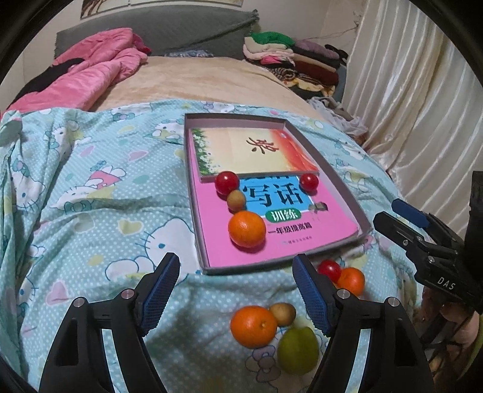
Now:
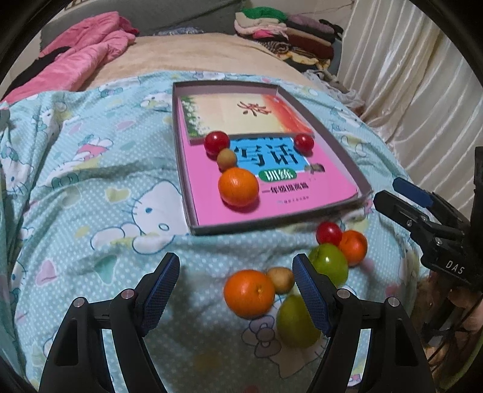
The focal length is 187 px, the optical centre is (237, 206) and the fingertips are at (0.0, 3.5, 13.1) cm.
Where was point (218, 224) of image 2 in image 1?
[228, 266]
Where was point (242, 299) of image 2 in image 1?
[247, 331]
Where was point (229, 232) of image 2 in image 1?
[238, 272]
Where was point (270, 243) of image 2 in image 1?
[275, 282]
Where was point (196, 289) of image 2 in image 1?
[206, 322]
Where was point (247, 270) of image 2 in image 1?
[252, 305]
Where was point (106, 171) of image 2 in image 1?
[119, 203]
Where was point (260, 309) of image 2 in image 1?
[263, 340]
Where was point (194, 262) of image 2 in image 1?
[205, 298]
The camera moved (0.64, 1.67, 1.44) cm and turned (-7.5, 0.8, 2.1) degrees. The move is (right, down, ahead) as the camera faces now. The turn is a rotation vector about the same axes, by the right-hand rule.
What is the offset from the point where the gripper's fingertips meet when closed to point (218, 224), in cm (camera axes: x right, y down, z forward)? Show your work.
In image 1: (228, 266)
Lens distortion: too large to triangulate
Estimated depth ≈ 13.9 cm
Right of the camera = (x - centre x) × depth / focal length = (218 - 237) × 13.9 / 187 = -1.4 cm
Down from the camera = (y - centre y) × depth / focal length = (224 - 206) × 13.9 / 187 = 1.3 cm
From the fingertips = (right, down, depth) - fingertips = (-1.4, 1.3, 13.9) - (0.0, 3.5, 13.1) = (-1.4, -2.2, 0.8) cm
Between the fingers? no
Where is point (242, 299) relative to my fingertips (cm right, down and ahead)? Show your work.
In image 1: (247, 331)
Lens distortion: too large to triangulate
Estimated depth ≈ 12.6 cm
Right of the camera ≈ 0.4 cm
Down from the camera ≈ 6.8 cm
From the fingertips = (right, down, depth) - fingertips = (0.4, 6.8, 12.6) - (0.0, 3.5, 13.1) = (0.4, 3.3, -0.5) cm
Between the fingers? no
